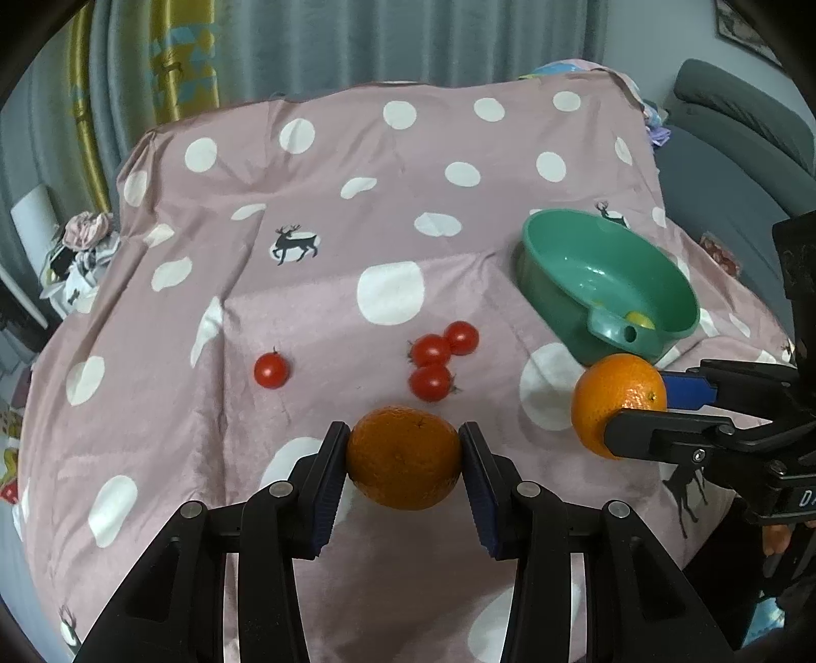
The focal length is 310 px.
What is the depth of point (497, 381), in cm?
24.3
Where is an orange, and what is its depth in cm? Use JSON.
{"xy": [403, 454], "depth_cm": 9.4}
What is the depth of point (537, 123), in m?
0.51
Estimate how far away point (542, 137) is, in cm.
51.2
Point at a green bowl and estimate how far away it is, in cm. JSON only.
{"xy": [585, 270], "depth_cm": 34.0}
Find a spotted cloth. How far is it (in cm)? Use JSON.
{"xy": [330, 231], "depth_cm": 40.0}
